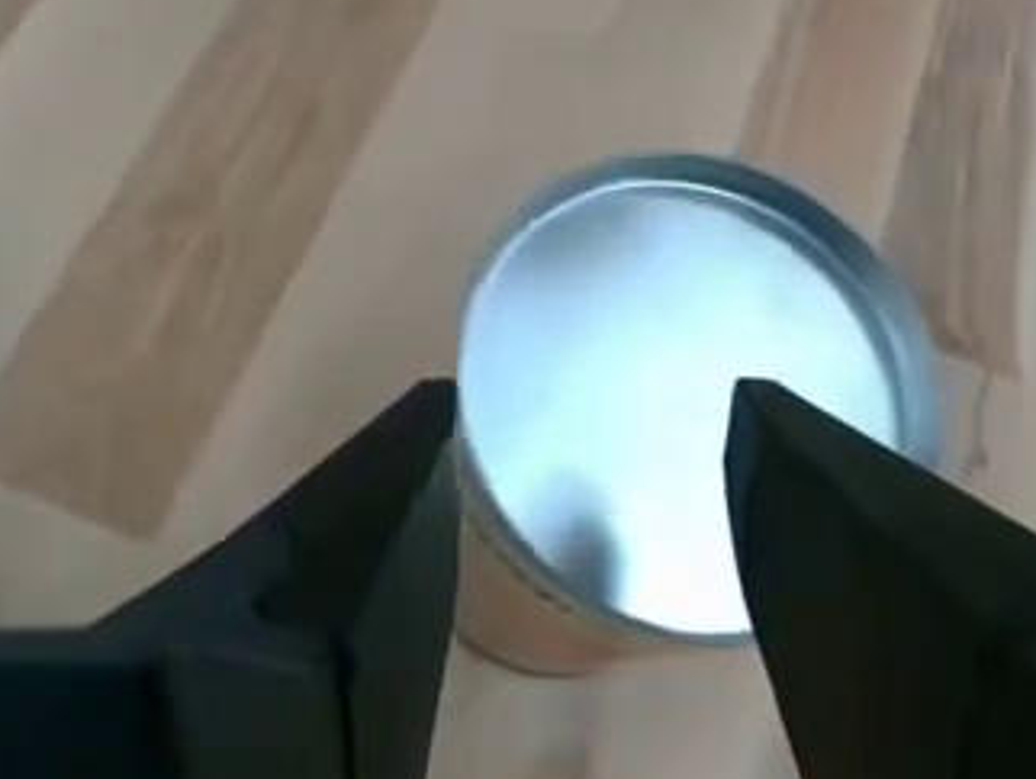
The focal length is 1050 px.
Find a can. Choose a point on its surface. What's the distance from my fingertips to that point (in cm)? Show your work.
Where the fingertips would meet: at (596, 428), depth ~ 10.9 cm
Can: at (680, 278), depth ~ 14.9 cm
Ahead = object depth - fingertip depth = 14.9 - 10.9 = 4.0 cm
Right of the fingertips ~ 1.6 cm
Down from the fingertips ~ -1.4 cm
Total distance = sqrt(ahead**2 + right**2 + down**2) = sqrt(4.0**2 + 1.6**2 + (-1.4)**2) = 4.5 cm
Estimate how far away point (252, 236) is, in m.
0.24
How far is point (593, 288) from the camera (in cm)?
14.6
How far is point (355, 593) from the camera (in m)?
0.06
